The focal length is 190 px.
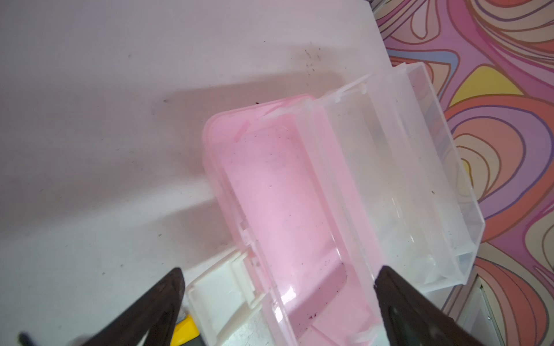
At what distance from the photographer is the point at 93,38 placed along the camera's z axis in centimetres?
19.9

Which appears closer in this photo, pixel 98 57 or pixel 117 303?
pixel 117 303

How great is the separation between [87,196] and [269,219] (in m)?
0.183

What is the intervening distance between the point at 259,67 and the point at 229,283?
274 millimetres

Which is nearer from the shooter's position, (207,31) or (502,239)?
(207,31)

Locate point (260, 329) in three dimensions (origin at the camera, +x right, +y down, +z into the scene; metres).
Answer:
(-0.021, 0.173, 0.224)

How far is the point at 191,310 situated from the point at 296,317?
162 millimetres

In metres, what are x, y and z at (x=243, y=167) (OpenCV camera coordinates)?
(-0.044, -0.003, 0.249)

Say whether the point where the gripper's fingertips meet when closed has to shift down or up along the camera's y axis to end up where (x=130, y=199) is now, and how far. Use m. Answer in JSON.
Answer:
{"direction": "up", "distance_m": 0.024}

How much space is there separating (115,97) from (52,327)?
0.189 meters

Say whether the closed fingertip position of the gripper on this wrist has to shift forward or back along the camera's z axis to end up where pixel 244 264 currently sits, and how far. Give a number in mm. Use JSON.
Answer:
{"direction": "forward", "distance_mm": 70}

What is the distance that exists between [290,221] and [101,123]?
23.2 centimetres

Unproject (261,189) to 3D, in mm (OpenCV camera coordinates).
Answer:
(-22, 24, 255)

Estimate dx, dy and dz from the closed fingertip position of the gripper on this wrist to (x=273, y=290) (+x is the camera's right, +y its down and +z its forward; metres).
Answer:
(-0.004, 0.047, 0.074)

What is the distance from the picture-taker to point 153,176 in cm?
20.1

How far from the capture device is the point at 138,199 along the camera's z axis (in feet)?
0.627

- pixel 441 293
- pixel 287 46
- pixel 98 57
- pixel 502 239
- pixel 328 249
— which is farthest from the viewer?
pixel 502 239

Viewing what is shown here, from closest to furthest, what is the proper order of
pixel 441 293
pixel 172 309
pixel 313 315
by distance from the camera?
pixel 172 309, pixel 313 315, pixel 441 293

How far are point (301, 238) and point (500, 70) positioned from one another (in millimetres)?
547

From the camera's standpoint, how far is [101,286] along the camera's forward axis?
0.546ft

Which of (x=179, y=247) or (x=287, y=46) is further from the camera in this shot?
(x=287, y=46)

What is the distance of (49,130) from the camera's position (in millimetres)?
170

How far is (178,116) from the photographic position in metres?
0.224

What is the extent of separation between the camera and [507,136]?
1.397ft

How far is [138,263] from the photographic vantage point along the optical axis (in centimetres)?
18.2

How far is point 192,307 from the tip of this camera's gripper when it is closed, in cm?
8.2

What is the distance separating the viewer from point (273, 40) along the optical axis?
324 millimetres
